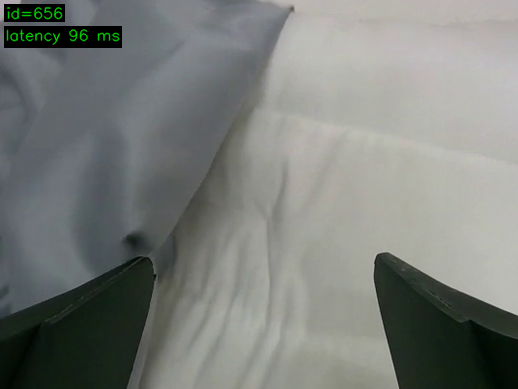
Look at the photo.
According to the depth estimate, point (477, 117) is 272 mm from the camera.
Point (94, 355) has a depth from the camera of 101 mm.
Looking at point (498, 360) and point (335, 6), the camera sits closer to point (498, 360).
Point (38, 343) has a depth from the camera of 79 mm.
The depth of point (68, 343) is 90 mm.
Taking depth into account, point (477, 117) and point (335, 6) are 181 mm apart.
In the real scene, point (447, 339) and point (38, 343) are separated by 88 mm, point to point.
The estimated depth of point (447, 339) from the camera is 82 mm.
